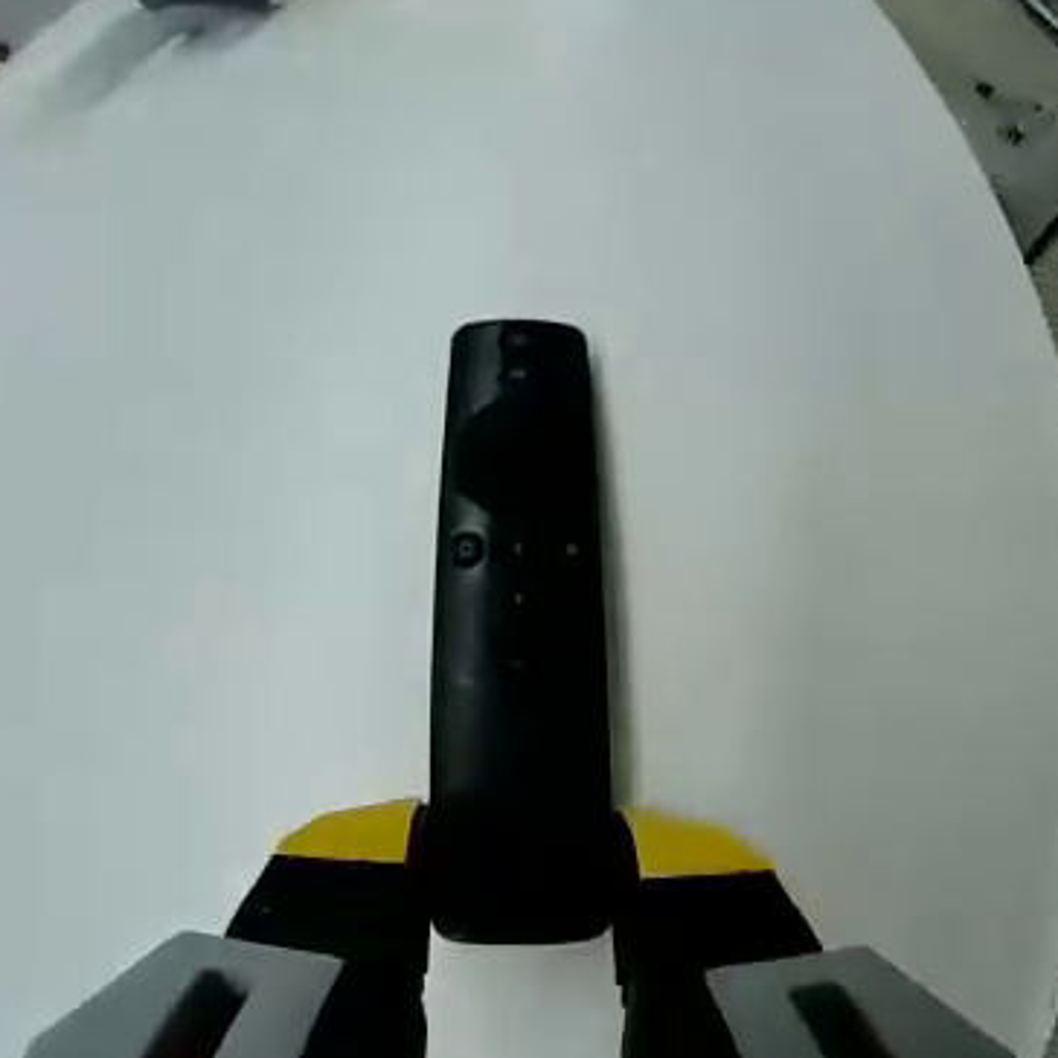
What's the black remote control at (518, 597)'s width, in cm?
3.5cm
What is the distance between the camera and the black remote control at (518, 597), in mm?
123mm
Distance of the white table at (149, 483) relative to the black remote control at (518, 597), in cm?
13.5cm
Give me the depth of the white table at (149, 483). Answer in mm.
175mm
